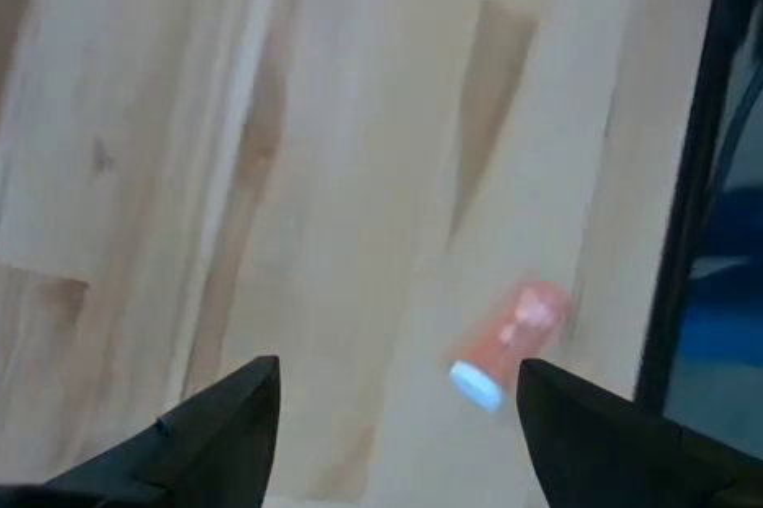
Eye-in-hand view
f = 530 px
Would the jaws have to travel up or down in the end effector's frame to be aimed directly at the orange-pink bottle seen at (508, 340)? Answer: down
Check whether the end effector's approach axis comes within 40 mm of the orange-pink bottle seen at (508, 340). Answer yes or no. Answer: no
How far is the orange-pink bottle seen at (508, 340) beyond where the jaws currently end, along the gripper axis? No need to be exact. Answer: approx. 146 mm
